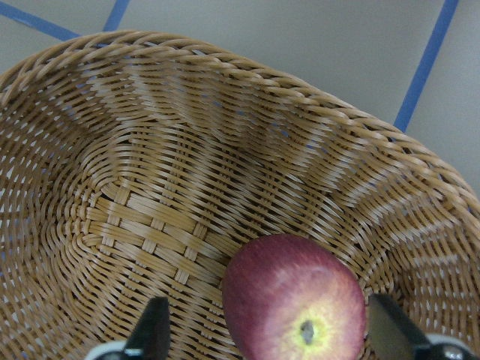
**Question:** How far laterally do the gripper fingers have to travel to be aligned with the dark maroon-red apple at column 294, row 301?
**Answer:** Right: 1.6 cm.

**Question:** What's the approach-axis offset to the dark maroon-red apple at column 294, row 301 from the fingertips?
Options: 2.0 cm | 0.4 cm | 0.9 cm
**Answer:** 2.0 cm

